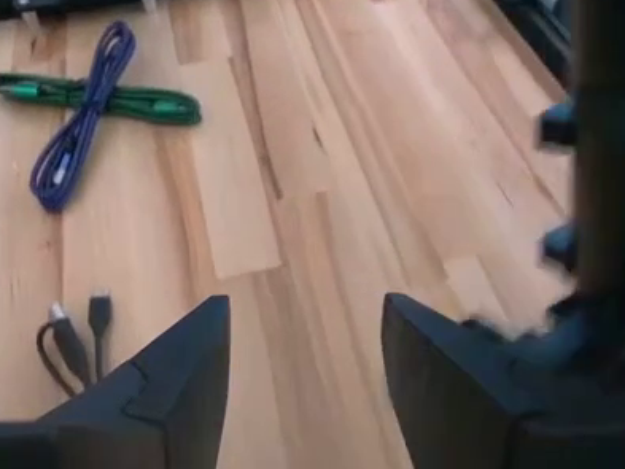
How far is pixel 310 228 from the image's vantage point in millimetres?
336

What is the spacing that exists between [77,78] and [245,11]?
163 millimetres

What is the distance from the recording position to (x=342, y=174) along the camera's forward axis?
0.36 m

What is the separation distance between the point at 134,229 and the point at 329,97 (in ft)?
0.60

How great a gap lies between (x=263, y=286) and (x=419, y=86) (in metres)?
0.21

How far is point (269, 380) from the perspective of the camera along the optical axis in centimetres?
28.0

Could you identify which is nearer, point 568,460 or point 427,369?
point 568,460

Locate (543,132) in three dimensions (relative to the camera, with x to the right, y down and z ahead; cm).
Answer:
(6.3, -2.8, 14.8)

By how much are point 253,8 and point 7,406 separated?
0.38 m

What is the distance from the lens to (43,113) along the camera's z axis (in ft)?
1.25

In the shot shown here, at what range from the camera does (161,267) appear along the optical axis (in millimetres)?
313

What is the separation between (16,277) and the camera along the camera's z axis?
0.30 meters

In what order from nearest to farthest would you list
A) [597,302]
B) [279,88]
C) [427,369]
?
[427,369], [597,302], [279,88]

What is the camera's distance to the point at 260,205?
1.128ft

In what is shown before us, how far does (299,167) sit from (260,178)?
0.097ft

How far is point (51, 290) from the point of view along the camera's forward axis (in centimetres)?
30.0

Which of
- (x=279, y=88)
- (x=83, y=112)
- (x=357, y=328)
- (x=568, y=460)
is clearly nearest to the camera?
(x=568, y=460)

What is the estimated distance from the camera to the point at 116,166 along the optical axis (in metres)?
0.36

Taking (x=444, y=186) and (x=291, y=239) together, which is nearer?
(x=291, y=239)

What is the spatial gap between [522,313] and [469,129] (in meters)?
0.15

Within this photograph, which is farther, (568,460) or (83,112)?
(83,112)

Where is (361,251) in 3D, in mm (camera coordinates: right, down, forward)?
(30, 11, 329)

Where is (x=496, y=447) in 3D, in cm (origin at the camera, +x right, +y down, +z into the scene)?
(2.3, 2.7, 6.9)
